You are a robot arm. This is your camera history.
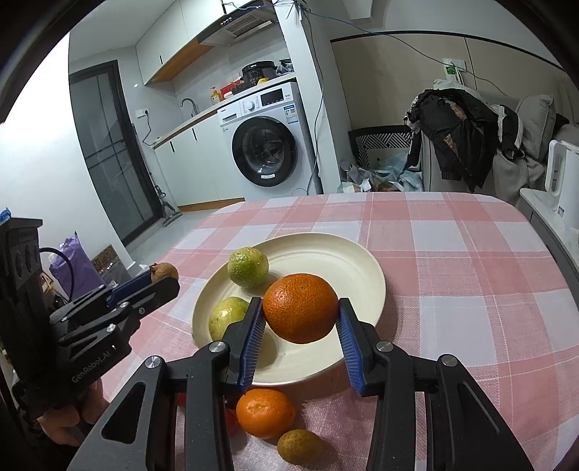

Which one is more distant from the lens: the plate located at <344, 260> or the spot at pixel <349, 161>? the spot at pixel <349, 161>
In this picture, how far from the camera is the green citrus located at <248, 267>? 0.236 m
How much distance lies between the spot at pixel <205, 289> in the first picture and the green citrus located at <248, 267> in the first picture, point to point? 0.062 m
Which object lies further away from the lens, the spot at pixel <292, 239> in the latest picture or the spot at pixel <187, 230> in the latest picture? the spot at pixel <187, 230> in the latest picture
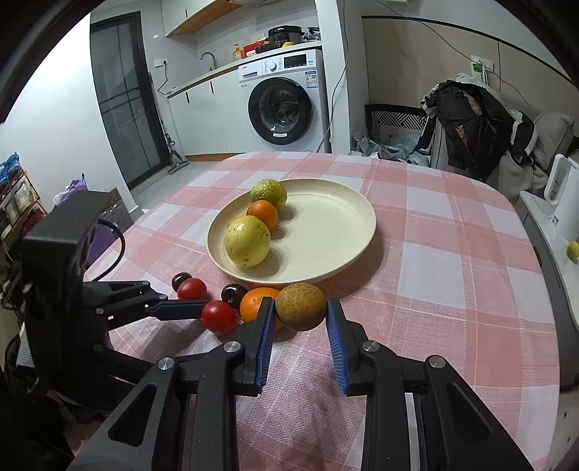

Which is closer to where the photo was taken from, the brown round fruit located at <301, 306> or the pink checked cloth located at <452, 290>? the brown round fruit
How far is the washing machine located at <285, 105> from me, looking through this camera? 1.346 m
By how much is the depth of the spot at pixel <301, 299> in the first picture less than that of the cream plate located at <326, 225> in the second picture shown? 0.166 m
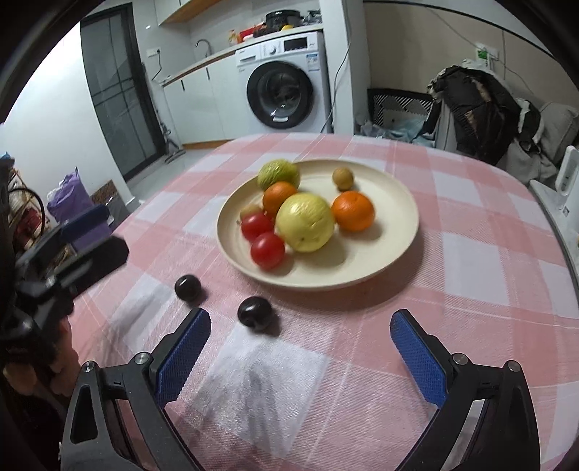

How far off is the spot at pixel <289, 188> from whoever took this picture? 0.213 m
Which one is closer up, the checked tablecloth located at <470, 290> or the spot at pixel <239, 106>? the checked tablecloth located at <470, 290>
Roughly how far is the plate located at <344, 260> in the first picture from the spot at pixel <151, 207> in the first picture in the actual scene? 2.733 m
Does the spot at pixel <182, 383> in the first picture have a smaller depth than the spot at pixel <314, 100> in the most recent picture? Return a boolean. true
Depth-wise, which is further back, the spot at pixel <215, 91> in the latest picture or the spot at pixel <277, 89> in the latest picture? the spot at pixel <215, 91> in the latest picture
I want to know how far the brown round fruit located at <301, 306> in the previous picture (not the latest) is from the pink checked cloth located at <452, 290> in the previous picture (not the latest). 0.169 m
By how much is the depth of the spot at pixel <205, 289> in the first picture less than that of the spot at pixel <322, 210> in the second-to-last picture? 0.051 m
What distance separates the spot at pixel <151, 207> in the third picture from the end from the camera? 2.206 m
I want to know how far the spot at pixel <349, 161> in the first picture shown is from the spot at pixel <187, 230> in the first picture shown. 1.591 m
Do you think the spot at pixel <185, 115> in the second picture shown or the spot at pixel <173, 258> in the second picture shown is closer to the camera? the spot at pixel <173, 258> in the second picture shown
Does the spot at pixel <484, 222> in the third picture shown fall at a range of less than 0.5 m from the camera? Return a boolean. true
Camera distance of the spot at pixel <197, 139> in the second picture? 2.060 m
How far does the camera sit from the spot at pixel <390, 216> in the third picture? 0.212 m
